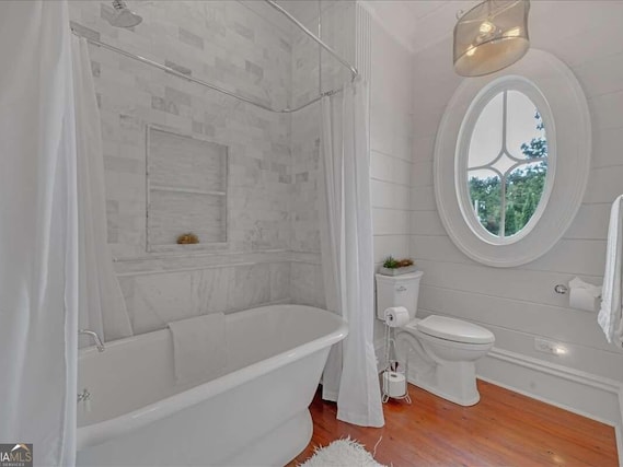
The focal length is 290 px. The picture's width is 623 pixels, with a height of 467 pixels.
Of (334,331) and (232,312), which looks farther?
(232,312)

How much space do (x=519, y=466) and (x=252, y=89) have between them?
295 centimetres

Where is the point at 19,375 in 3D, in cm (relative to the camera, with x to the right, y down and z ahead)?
(-70, 34, 70)

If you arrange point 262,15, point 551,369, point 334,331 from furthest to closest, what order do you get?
1. point 262,15
2. point 551,369
3. point 334,331

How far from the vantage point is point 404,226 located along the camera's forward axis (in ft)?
8.67

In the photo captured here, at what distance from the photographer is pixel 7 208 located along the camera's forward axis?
678 millimetres

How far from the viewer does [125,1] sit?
67.7 inches

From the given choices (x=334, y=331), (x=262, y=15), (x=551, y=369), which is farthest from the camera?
(x=262, y=15)

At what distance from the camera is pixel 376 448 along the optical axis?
159 cm

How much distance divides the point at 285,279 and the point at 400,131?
166cm

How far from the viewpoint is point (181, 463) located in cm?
111

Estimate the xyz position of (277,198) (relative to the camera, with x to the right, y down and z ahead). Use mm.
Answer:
(-292, -302, 2488)

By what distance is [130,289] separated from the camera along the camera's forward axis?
1.71 metres

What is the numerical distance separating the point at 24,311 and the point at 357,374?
1.64 meters

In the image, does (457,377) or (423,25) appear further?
(423,25)

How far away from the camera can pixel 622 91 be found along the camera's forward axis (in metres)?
1.74

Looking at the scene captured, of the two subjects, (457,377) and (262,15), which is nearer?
(457,377)

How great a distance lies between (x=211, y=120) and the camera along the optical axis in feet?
6.80

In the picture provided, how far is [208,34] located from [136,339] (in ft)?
6.80

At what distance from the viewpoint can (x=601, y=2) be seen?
1.81 metres

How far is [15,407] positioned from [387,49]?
2.91 m

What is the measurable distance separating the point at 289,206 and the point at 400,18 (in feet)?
6.10

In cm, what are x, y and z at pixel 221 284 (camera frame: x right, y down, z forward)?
(-66, 38, 213)
